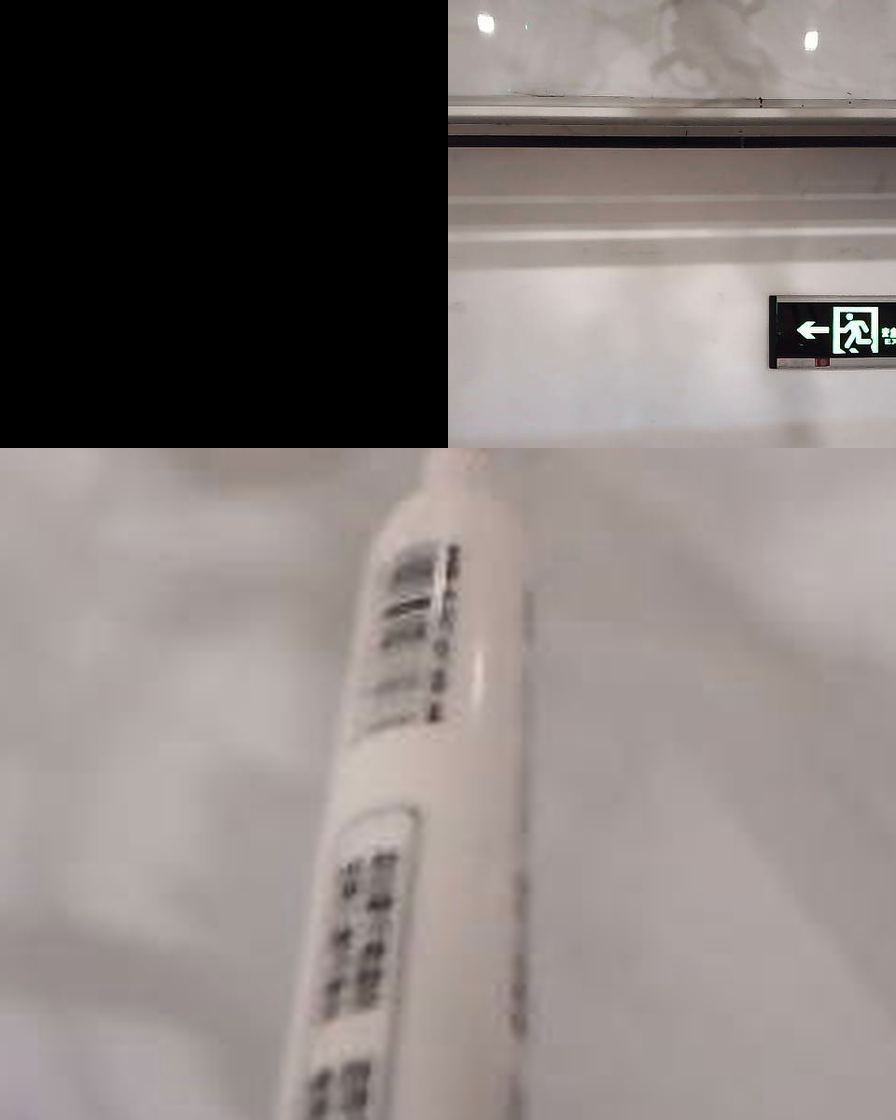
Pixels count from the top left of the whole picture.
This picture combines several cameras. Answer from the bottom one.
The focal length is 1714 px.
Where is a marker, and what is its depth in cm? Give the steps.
Position in the image: (413, 937)
Endpoints: (307, 949), (521, 968)
Span in pixels = sqrt((521 - 307)**2 + (968 - 949)**2) = 215 px
Actual span ~ 1.4 cm
Distance from the camera = focal length * actual span / span in pixels = 1714 * 1.4 / 215 = 11.2 cm
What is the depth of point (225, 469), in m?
0.193
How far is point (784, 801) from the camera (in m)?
0.193
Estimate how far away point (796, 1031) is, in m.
0.210
